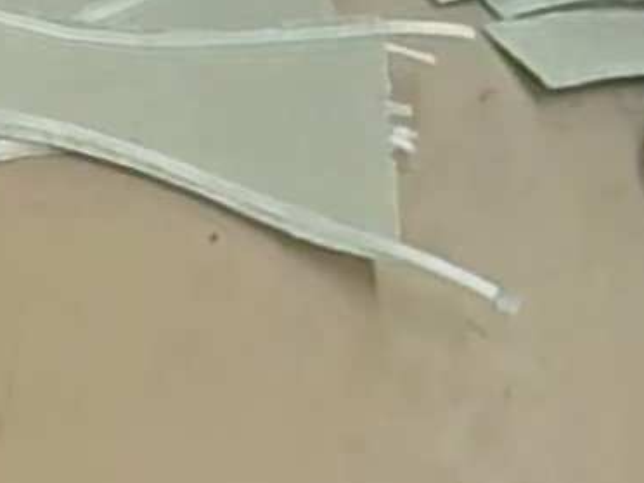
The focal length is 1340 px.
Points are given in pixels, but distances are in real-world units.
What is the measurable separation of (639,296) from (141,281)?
122mm

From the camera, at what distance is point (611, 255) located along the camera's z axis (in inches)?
13.41

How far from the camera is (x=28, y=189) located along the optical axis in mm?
327

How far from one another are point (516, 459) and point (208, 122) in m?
0.108

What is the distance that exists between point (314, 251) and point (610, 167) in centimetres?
8.3

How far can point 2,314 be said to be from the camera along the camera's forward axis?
0.310 meters

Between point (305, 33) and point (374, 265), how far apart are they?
0.062 m

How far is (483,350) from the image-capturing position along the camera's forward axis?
321 mm

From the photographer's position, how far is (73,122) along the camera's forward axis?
1.089ft

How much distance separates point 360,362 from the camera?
1.031 feet

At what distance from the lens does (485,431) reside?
0.311 meters

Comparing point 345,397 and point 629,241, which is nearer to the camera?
point 345,397

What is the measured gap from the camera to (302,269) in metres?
0.325

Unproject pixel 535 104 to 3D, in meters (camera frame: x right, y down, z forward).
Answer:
(0.056, -0.036, 0.359)

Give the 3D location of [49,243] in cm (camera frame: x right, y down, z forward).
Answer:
(-6.6, 0.1, 32.1)

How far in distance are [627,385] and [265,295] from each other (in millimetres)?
87

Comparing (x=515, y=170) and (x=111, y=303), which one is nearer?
(x=111, y=303)

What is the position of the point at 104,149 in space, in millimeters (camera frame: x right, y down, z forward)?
(-54, -23, 332)

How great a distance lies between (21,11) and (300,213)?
9.0cm

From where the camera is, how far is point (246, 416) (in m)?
0.304
